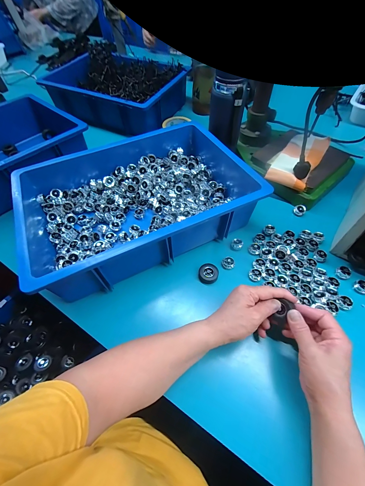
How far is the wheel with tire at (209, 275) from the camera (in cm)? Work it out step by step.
Opposite edges: (208, 263), (208, 284)
True span ≈ 4.1 cm
Apparent span = 284 - 263 = 21 px
Focal length ≈ 220 px
Distance from the camera = focal length · true span / apparent span = 220 · 4.1 / 21 = 43.0 cm
